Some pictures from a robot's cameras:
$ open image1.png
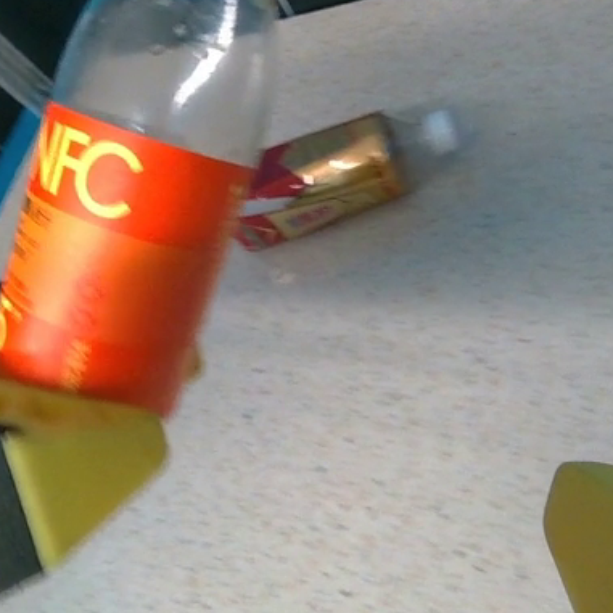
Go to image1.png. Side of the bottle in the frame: left.
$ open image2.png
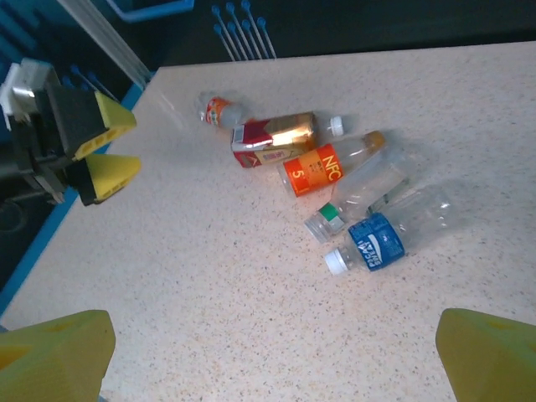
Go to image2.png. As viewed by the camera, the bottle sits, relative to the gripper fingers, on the right.
